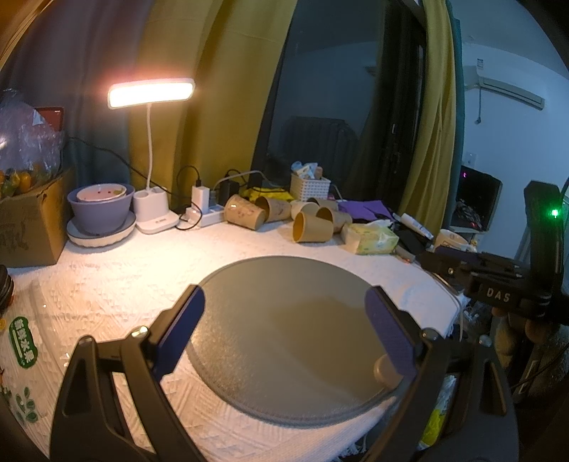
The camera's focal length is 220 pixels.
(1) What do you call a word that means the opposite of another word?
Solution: An antonym
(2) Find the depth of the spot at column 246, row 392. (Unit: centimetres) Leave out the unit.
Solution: 16.7
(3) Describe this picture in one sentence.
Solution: A robot gripper's black fingers reach over a cluttered table with a round grey mat, a lit lamp, several cups lying on their sides and a cardboard box, with curtains and a window behind.
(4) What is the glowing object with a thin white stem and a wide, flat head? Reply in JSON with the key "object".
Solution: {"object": "desk lamp"}
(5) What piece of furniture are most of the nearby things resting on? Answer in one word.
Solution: Table
